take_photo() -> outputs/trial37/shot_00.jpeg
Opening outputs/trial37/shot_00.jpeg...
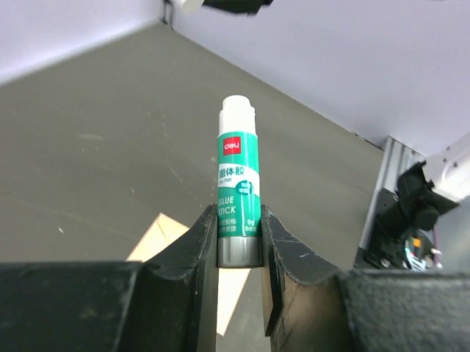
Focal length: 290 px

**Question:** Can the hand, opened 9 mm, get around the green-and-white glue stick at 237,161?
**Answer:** No

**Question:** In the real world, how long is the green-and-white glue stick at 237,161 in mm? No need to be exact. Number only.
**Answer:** 83

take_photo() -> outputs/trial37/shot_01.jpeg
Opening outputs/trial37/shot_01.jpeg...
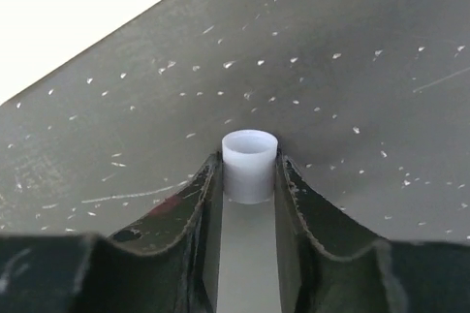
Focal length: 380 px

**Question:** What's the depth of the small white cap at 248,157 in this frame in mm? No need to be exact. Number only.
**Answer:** 130

